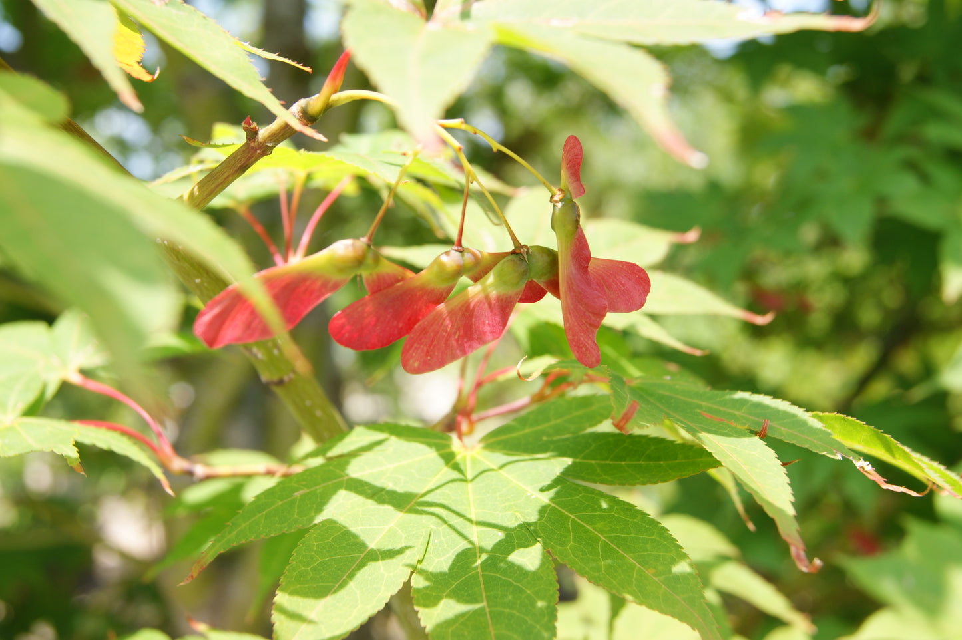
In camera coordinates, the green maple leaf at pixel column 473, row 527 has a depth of 0.104 metres.
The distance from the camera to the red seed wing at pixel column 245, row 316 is 0.093 metres.
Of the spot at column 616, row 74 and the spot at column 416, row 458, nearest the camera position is the spot at column 616, row 74.
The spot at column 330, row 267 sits 0.101 metres from the camera.
